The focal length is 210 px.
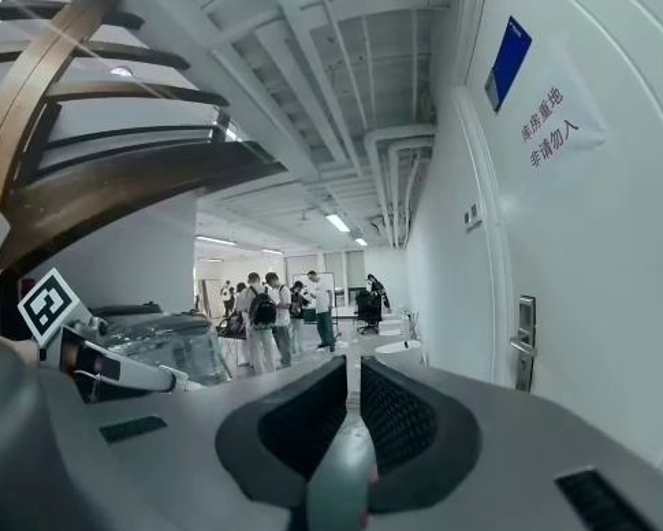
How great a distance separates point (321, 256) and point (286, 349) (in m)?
2.33

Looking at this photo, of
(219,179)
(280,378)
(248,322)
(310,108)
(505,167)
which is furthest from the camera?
(248,322)

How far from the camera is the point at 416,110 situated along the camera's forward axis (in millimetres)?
1145

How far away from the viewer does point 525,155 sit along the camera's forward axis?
36.2 centimetres

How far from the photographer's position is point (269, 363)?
2.88 metres

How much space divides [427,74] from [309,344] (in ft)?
15.99

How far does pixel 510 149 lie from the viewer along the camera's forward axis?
42.5cm

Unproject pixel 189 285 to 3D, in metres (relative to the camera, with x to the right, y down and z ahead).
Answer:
(-1.720, 0.253, 2.252)

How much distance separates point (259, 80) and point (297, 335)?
4.01 m

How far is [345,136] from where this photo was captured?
134.7cm

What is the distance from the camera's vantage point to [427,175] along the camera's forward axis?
5.981 feet

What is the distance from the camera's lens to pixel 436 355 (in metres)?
2.03

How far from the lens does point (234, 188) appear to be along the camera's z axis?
224.6 centimetres

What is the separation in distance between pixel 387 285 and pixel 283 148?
12.737ft

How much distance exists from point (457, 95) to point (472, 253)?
2.503ft

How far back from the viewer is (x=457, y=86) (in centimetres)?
62.5

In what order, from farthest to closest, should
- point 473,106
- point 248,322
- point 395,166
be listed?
point 248,322 > point 395,166 > point 473,106

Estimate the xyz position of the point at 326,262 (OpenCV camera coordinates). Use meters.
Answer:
(-0.135, -0.081, 5.012)

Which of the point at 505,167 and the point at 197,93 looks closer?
the point at 505,167

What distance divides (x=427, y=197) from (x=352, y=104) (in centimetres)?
121.0

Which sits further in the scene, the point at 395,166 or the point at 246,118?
the point at 395,166

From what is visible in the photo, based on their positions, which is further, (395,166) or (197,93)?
(395,166)

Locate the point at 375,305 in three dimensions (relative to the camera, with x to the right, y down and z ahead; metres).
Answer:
(1.078, 1.012, 4.987)
